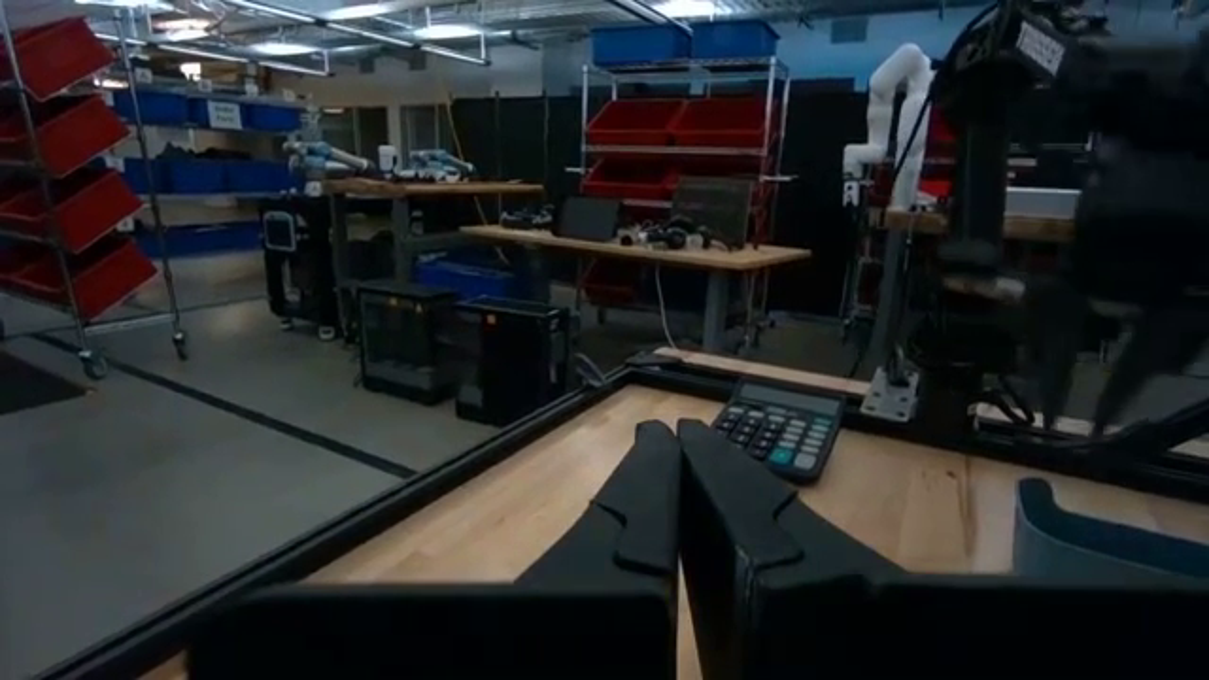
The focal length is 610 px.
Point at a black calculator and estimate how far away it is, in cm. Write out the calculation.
Location: (779, 418)
Edges: (729, 401), (832, 445)
Size in the image = √((832 − 729)² + (445 − 401)²) = 112 px
Physical size ≈ 11.7 cm
Depth = focal length × physical size ÷ size in the image = 610 × 11.7 ÷ 112 = 63.7 cm
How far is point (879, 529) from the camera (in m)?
0.48
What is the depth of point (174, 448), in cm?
243.3
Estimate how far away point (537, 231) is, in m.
3.41
